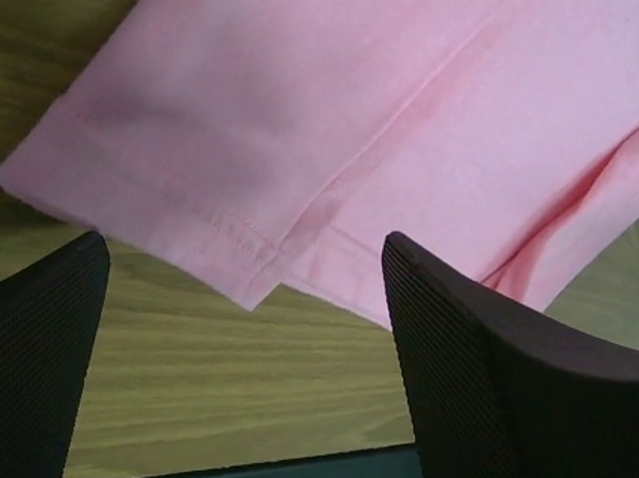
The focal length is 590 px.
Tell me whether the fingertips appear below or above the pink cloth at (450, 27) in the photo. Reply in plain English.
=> The fingertips appear below the pink cloth at (450, 27) in the photo.
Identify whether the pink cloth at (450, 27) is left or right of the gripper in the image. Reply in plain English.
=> Aligning the TCP with the pink cloth requires a shift to the right.
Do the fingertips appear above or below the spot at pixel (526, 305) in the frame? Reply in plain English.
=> In the frame, the fingertips are above the spot at pixel (526, 305).
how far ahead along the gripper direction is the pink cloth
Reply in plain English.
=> The axial distance from the jaws to the pink cloth is 0.066 m.
